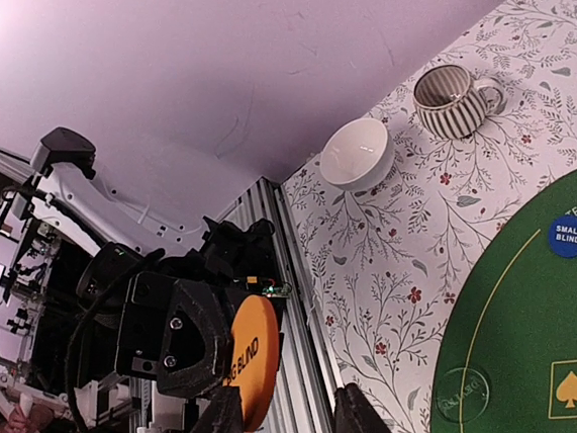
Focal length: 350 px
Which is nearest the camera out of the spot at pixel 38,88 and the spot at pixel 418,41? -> The spot at pixel 38,88 is closest.
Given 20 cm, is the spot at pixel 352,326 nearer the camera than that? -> No
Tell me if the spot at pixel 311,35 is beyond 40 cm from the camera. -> Yes
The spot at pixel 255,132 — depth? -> I'd estimate 67.1 cm.
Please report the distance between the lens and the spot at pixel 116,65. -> That's 51.1 cm.
